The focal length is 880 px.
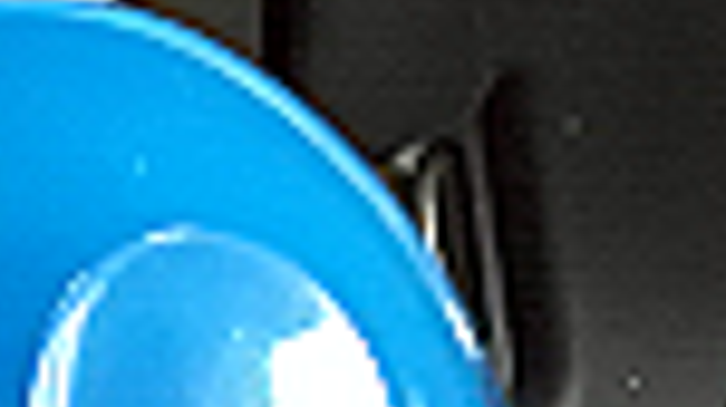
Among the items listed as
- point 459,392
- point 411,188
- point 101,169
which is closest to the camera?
point 459,392

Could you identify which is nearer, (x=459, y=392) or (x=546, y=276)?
(x=459, y=392)

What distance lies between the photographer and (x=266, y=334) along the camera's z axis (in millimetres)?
189

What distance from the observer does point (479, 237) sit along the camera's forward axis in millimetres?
501

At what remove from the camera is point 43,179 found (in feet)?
0.61

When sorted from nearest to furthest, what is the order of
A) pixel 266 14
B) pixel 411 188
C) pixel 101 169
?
pixel 101 169
pixel 411 188
pixel 266 14

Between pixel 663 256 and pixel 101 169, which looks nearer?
pixel 101 169

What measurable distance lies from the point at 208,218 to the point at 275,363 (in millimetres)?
34

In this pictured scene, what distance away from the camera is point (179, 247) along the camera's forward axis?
0.19m

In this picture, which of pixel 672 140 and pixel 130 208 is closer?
pixel 130 208

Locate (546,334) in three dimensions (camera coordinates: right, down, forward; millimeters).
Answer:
(105, 75, 507)

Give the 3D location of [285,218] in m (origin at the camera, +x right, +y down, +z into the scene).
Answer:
(-0.015, 0.003, 0.172)

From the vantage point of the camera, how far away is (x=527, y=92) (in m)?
0.55

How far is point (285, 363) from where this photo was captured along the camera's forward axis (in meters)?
0.19

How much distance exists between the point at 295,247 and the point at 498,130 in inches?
15.15

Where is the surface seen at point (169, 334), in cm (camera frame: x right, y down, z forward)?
(-4.4, 2.9, 19.9)

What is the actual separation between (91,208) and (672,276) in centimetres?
36.4

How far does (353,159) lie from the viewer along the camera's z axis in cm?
13.9

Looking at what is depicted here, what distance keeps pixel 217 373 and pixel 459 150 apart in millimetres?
337

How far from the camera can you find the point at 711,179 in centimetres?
47.7

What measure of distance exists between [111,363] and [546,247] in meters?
0.36

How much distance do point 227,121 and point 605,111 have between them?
398 millimetres

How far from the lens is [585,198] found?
512mm
